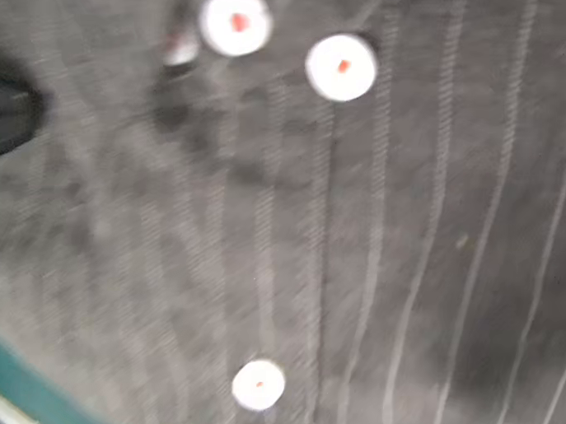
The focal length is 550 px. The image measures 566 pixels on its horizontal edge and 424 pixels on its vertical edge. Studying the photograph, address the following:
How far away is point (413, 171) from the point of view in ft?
0.34

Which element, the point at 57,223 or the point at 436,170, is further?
the point at 57,223

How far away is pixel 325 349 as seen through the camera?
0.13 meters

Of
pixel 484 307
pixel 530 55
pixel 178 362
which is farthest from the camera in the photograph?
pixel 178 362

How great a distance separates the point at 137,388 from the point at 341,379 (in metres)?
0.07

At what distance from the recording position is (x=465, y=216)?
0.10 m

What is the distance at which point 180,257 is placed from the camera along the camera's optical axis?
14.1 centimetres

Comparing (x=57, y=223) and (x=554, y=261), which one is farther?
(x=57, y=223)

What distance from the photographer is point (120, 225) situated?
151 mm

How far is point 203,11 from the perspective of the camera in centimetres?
11.1

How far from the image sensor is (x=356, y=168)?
0.11m

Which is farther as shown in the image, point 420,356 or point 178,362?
point 178,362

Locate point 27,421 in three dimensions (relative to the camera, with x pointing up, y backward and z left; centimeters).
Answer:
(-10.8, -34.3, 13.8)

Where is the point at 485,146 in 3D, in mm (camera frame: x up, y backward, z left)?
(11, -95, -37)

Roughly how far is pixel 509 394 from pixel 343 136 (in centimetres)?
6.1

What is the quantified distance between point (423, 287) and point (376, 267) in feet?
0.03

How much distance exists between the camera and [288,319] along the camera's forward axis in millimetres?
130

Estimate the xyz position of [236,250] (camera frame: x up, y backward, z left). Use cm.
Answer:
(-0.8, -12.9, 0.9)

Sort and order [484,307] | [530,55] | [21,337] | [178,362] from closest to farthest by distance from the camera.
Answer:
[530,55]
[484,307]
[178,362]
[21,337]

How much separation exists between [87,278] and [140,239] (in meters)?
0.03

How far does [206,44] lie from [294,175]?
31 mm

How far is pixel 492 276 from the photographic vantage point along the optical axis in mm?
105

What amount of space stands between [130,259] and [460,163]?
9.2 cm
